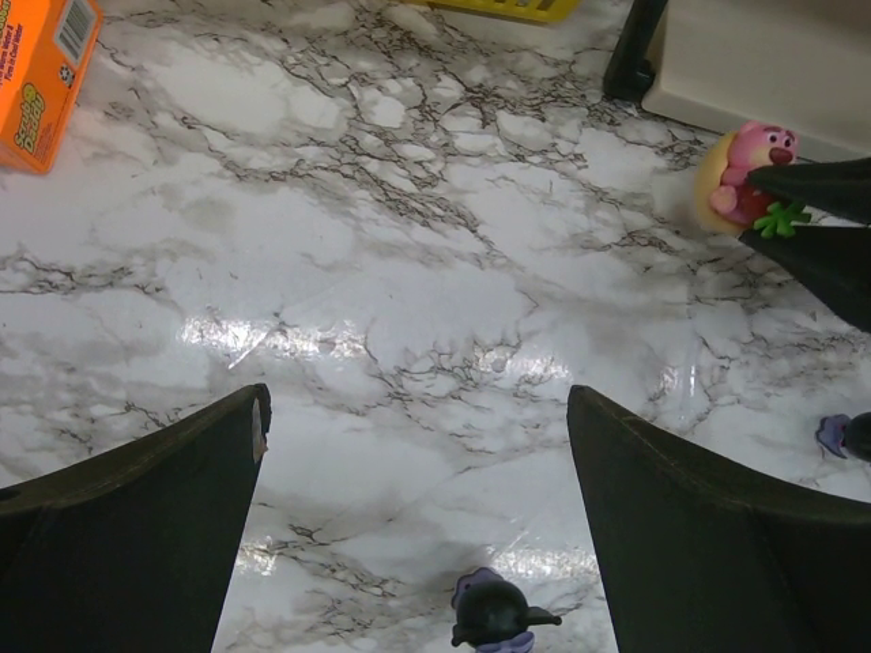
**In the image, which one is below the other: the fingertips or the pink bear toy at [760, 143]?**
the fingertips

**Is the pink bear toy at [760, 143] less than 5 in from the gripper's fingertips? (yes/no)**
no

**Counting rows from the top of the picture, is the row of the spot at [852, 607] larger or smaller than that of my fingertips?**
larger

